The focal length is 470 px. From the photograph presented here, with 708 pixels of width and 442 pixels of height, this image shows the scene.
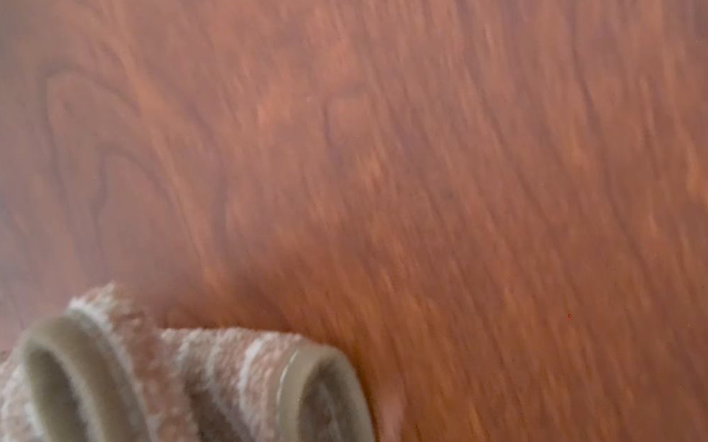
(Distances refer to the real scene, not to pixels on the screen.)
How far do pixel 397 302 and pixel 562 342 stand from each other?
0.097 feet

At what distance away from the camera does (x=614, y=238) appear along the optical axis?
6.6 centimetres

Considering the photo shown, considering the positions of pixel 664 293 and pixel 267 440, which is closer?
pixel 664 293

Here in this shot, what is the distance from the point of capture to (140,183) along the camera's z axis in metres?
0.12

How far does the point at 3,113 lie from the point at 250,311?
102 millimetres

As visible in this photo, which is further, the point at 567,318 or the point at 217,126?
the point at 217,126

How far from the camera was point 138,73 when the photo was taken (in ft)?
0.38

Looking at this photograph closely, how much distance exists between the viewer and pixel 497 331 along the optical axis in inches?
3.06

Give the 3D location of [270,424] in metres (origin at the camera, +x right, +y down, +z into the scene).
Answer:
(-0.016, 0.037, 0.092)

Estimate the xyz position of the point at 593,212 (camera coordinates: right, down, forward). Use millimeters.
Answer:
(35, -1, 67)

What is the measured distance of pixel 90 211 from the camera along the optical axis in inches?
5.49

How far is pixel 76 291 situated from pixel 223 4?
10.1cm

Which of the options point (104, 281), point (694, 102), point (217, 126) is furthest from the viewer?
point (104, 281)

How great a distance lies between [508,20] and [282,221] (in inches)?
2.20

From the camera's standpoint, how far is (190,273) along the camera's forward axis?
0.12 meters

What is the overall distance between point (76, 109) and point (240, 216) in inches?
2.33

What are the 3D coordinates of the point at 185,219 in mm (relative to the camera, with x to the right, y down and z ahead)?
(-39, 0, 118)

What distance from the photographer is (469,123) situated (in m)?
0.07

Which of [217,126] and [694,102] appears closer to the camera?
[694,102]

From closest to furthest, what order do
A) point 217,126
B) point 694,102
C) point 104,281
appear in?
point 694,102
point 217,126
point 104,281

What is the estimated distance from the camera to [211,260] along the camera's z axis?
0.379 ft

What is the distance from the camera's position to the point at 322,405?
0.10 meters

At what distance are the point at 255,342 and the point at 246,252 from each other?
0.02m
